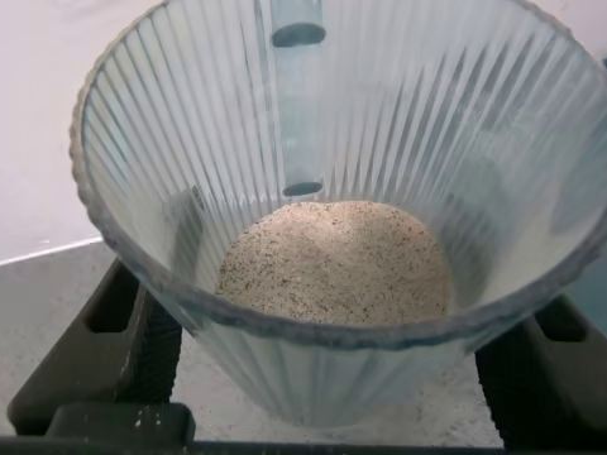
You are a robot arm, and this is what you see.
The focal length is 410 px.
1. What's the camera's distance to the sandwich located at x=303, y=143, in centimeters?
no sandwich in view
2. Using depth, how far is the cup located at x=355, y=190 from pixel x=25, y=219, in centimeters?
43
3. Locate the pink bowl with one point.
pink bowl not visible
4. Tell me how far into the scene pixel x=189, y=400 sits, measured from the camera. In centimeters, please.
32
